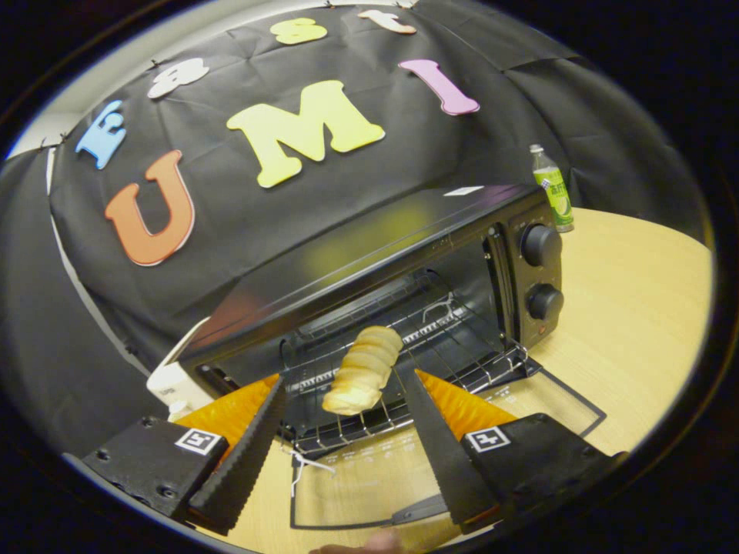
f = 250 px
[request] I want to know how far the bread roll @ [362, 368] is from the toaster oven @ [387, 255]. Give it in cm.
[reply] 10.2 cm
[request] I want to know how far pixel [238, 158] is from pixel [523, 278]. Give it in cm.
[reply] 64.2 cm
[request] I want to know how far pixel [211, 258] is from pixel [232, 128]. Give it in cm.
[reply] 41.0 cm
